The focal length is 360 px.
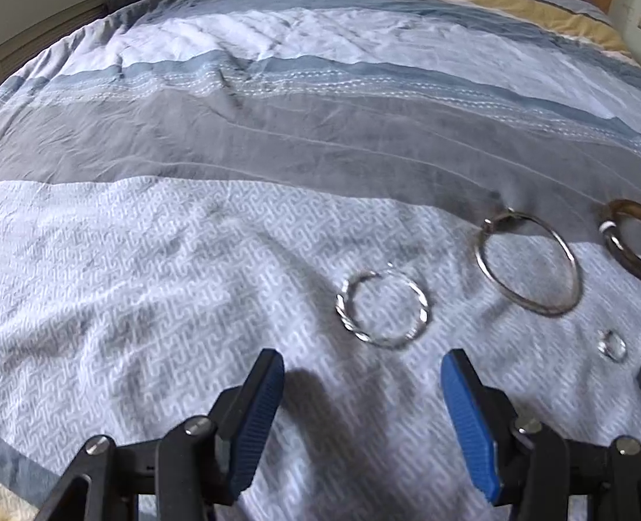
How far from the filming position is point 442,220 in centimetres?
18.2

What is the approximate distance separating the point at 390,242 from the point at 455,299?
4.3 centimetres

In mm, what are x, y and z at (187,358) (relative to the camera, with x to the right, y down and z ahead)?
(-54, 38, 132)

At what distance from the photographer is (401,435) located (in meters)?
0.11

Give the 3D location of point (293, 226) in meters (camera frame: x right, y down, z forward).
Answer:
(-0.014, -0.017, 0.180)

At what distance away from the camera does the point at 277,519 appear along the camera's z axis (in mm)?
94

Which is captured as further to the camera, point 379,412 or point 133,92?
point 133,92

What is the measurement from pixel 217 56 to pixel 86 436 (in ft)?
1.32

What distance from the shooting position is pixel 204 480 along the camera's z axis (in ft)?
0.22

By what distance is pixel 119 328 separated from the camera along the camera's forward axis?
140mm

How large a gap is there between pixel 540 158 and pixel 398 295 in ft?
0.59

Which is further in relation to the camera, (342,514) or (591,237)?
(591,237)

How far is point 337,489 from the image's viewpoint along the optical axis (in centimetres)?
10.0

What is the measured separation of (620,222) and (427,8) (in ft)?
2.25

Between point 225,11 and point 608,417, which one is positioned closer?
point 608,417

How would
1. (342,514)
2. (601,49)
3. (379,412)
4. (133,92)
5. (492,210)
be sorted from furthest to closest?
1. (601,49)
2. (133,92)
3. (492,210)
4. (379,412)
5. (342,514)

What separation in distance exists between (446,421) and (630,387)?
0.339 ft

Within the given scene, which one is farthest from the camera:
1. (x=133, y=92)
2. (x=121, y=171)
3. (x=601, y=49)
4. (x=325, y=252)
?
(x=601, y=49)

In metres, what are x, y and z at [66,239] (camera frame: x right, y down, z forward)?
(-0.157, -0.013, 0.179)

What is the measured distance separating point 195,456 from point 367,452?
0.06 m

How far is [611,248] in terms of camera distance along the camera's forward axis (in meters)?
0.17

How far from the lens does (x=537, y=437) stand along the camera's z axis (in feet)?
0.20

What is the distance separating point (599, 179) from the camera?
0.22 meters
